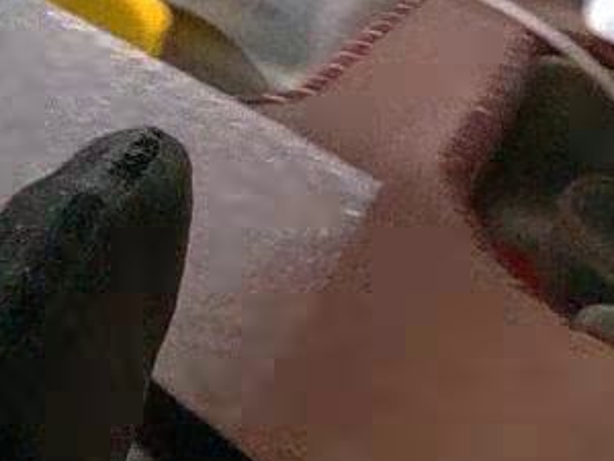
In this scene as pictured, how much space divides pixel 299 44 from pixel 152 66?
34.9 centimetres

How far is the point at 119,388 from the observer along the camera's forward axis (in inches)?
3.34

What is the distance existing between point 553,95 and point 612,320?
15.2 cm

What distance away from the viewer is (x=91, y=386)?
0.077 metres

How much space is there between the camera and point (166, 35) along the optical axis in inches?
23.93

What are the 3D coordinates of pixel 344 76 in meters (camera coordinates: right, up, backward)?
(0.018, 0.072, -0.382)

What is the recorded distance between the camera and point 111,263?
7.8cm

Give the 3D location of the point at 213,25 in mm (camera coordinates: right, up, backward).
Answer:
(-70, 155, -620)

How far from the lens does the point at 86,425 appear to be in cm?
7.8

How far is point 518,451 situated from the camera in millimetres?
216

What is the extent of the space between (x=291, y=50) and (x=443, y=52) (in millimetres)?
194

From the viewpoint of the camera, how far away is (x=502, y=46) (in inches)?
18.19

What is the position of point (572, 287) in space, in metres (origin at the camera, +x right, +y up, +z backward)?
(0.154, -0.033, -0.479)

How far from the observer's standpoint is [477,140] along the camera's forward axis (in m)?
0.368

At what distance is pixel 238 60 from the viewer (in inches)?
24.48

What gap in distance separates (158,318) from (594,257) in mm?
444
